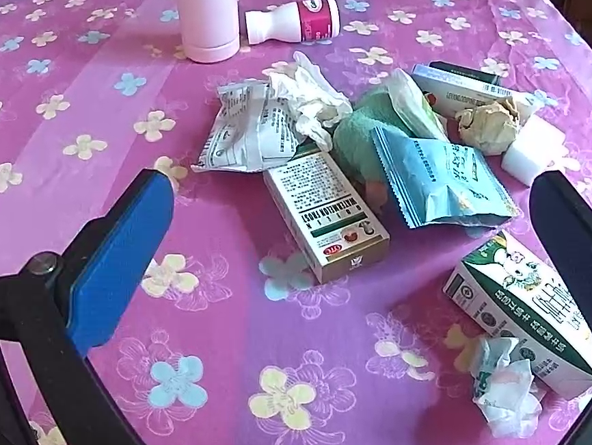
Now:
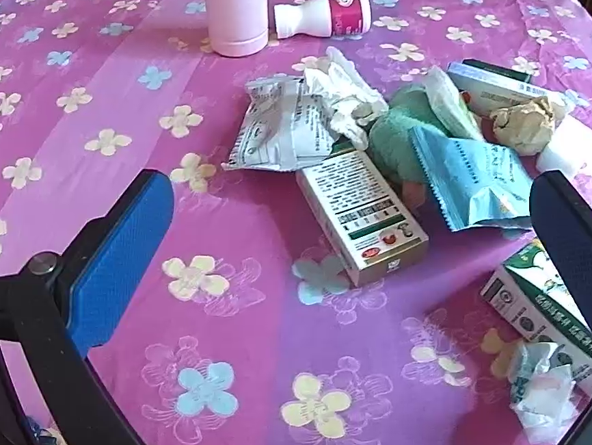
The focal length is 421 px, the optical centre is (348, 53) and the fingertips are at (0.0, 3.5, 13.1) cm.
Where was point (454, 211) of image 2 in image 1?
[412, 209]
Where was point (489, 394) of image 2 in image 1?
[452, 388]
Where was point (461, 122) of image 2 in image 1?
[424, 122]
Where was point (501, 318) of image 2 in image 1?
[464, 314]
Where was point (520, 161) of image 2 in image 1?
[485, 161]
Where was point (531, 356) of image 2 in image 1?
[493, 351]
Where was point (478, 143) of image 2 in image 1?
[439, 143]
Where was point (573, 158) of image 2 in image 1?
[538, 157]
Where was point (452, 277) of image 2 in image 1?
[415, 274]
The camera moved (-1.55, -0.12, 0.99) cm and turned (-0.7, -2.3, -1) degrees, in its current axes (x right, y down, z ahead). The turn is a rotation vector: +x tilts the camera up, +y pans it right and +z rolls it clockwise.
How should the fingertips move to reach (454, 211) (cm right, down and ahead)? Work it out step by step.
Same point in image 1: (412, 209)
Lens distortion: too large to triangulate
Depth by eye ≈ 22.5 cm
Right of the camera ≈ 6.1 cm
Down from the camera ≈ 9.1 cm
From the fingertips = (right, down, depth) - fingertips = (6.1, 9.1, 22.5) - (0.0, 3.5, 13.1) = (6.1, 5.6, 9.4) cm
Is that point where the fingertips would close? no
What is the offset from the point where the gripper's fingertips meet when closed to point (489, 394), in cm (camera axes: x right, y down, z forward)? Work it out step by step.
Same point in image 1: (452, 388)
Lens distortion: too large to triangulate
Depth by eye ≈ 17.1 cm
Right of the camera ≈ 8.1 cm
Down from the camera ≈ 19.4 cm
From the fingertips = (right, down, depth) - fingertips = (8.1, 19.4, 17.1) - (0.0, 3.5, 13.1) = (8.1, 15.9, 4.0) cm
Is that point where the fingertips would close? no
